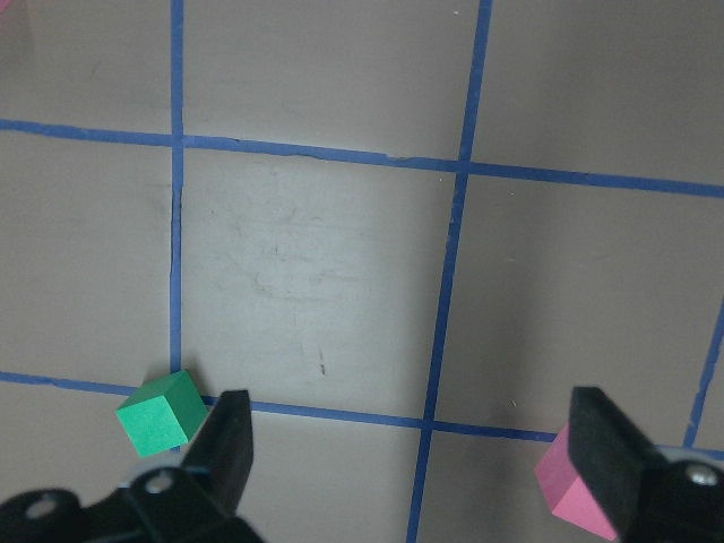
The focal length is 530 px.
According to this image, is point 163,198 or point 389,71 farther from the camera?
point 163,198

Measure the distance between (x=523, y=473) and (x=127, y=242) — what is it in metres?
0.420

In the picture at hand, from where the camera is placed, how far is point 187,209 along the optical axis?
1.491 ft

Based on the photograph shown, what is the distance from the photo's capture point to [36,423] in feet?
1.686

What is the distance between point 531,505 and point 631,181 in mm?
313

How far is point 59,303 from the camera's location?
1.580ft

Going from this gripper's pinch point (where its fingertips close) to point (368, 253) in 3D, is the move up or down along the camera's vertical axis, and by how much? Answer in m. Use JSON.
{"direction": "up", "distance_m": 0.052}

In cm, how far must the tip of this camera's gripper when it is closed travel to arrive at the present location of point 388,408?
34.4

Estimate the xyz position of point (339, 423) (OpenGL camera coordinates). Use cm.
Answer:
(-2.9, -14.5, -49.7)

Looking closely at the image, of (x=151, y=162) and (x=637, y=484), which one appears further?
(x=151, y=162)

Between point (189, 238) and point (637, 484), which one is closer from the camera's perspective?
point (637, 484)

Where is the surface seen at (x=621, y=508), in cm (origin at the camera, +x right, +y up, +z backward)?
(5.3, -5.1, -11.3)

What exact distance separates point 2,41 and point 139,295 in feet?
0.768

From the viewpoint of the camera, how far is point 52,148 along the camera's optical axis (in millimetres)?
447

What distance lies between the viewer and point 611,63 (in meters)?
0.410

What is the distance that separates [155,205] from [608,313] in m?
0.402

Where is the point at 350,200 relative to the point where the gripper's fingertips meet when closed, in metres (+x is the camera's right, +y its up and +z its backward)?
(-0.029, 0.097, -0.287)

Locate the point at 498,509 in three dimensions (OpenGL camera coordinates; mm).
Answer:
(123, -232, -510)

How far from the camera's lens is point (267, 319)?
0.475 metres

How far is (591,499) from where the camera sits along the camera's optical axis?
0.435 m

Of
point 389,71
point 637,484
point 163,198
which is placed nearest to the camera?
point 637,484

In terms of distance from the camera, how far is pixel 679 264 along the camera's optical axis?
1.460 ft

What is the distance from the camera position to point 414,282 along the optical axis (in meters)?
0.460

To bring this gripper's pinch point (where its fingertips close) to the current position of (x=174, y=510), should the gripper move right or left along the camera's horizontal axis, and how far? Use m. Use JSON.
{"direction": "left", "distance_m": 0.045}

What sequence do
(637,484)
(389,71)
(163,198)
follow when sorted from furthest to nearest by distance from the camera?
(163,198) > (389,71) > (637,484)

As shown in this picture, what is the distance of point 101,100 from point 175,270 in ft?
0.503

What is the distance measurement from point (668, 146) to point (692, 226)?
71 millimetres
